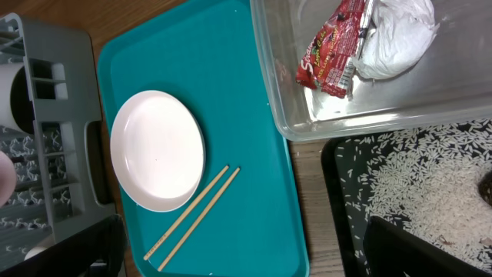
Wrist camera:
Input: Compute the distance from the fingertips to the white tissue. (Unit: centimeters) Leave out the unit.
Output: 22.5
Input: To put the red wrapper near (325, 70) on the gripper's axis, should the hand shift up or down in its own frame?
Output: up
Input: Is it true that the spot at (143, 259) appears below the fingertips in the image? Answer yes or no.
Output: yes
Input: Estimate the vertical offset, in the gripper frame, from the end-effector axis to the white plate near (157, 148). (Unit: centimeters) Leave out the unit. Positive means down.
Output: 11.4
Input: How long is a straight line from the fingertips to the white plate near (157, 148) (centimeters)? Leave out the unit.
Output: 34.0
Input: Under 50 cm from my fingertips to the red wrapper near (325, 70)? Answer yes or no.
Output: yes
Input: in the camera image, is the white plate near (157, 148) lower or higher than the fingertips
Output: higher
